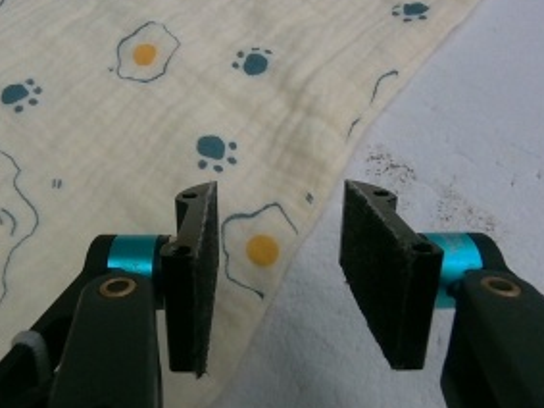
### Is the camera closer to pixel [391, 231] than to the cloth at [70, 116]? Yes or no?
yes

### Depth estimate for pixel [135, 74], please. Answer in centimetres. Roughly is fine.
17 centimetres

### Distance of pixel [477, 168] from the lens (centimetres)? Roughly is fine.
16 centimetres

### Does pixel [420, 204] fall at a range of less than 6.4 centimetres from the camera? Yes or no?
no

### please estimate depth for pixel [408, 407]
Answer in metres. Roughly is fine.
0.12 metres

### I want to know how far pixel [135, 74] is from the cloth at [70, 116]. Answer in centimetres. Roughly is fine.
3 centimetres

